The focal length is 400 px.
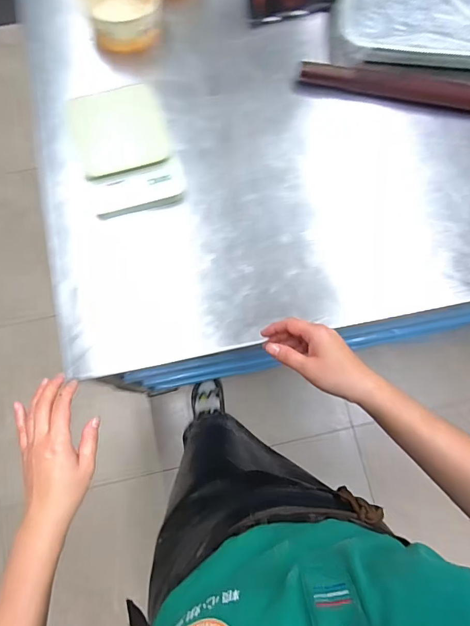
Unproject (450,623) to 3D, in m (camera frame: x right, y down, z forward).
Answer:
(0.108, 0.157, 0.205)

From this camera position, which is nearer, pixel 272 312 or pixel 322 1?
pixel 272 312

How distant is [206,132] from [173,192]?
125 millimetres

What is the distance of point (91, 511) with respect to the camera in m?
1.24

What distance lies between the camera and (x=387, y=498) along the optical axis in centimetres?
134.1

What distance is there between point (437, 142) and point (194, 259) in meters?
0.47

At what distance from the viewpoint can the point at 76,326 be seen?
562 mm

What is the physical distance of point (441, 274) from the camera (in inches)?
25.69

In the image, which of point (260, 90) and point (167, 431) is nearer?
point (260, 90)

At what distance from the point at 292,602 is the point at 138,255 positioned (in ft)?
1.58

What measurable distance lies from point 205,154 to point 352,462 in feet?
3.92

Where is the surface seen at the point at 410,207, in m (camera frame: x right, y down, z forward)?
(0.289, -0.174, 0.683)

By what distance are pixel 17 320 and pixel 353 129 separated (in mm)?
1319

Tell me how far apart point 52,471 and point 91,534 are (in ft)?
3.25

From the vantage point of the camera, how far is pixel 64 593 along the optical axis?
1.11 meters

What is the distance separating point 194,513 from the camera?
0.54 metres

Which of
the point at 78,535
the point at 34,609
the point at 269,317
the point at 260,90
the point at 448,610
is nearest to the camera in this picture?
the point at 448,610

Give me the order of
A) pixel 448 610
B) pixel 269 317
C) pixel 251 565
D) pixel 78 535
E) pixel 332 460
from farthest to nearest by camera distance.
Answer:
pixel 332 460, pixel 78 535, pixel 269 317, pixel 251 565, pixel 448 610

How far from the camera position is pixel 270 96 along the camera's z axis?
69.1 cm

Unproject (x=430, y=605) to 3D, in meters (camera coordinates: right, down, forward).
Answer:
(0.102, 0.154, 0.213)

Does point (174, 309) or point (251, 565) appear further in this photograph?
point (174, 309)

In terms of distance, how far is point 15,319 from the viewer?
145.3 centimetres

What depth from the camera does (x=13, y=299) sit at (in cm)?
146.2
